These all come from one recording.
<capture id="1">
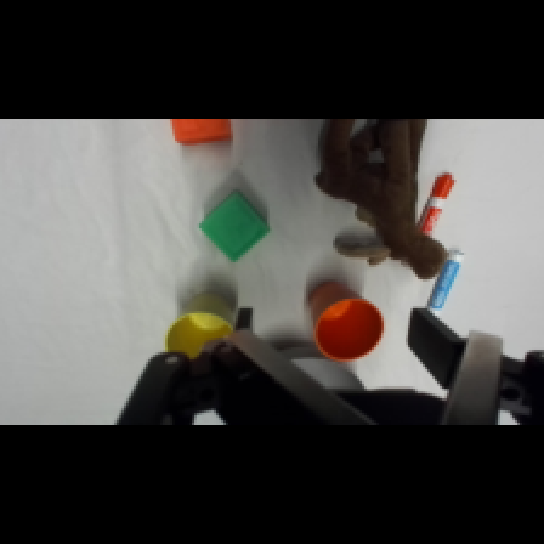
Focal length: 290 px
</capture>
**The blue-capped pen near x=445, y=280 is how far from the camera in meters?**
Estimated at 0.398 meters.

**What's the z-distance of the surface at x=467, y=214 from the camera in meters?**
Close to 0.386 meters.

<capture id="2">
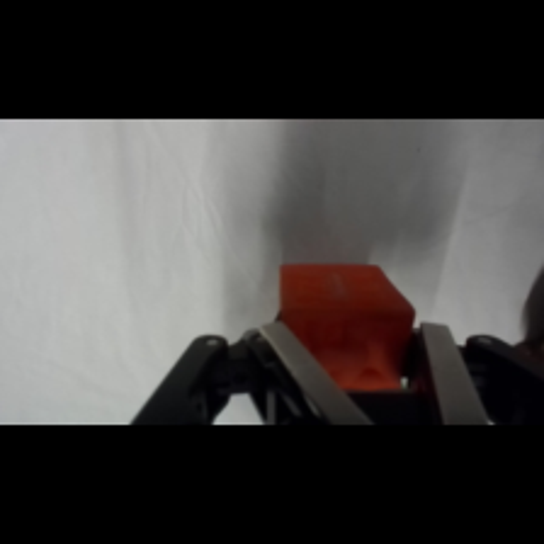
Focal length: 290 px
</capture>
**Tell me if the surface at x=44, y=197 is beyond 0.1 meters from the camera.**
yes

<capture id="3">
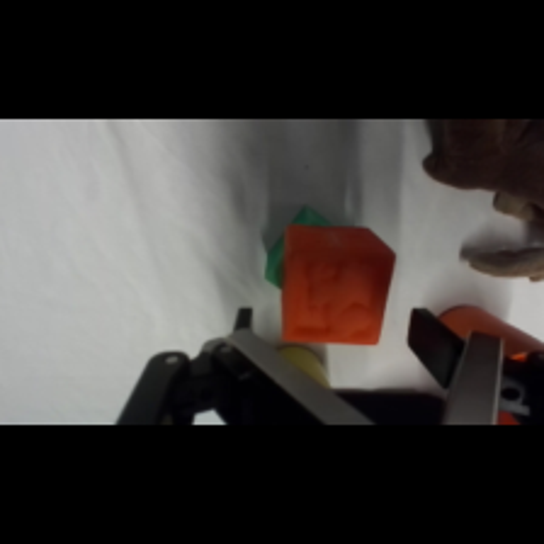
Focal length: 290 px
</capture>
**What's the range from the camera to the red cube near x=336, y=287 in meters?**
I'd estimate 0.147 meters.

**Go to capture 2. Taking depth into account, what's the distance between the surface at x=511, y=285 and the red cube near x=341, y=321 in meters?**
They're about 0.154 meters apart.

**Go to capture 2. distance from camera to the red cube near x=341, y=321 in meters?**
It's roughly 0.117 meters from the lens.

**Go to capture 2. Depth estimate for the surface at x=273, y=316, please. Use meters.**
Roughly 0.221 meters.

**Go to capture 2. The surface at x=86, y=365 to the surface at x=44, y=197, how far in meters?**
Approximately 0.141 meters.

